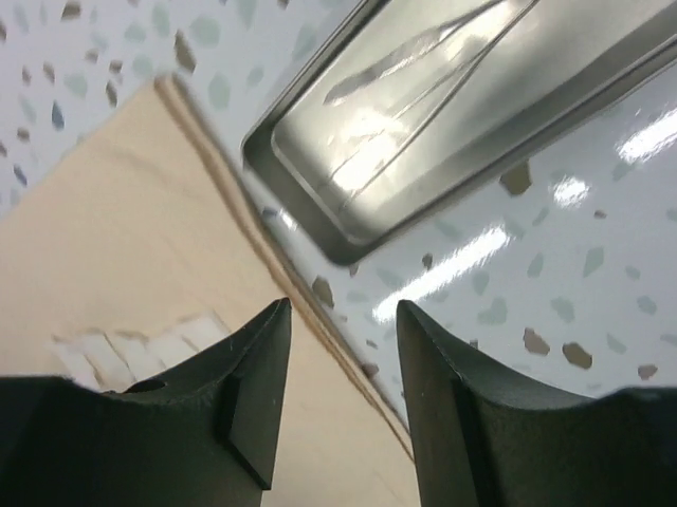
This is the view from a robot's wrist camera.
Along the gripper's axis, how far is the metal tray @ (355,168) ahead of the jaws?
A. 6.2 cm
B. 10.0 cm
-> B.
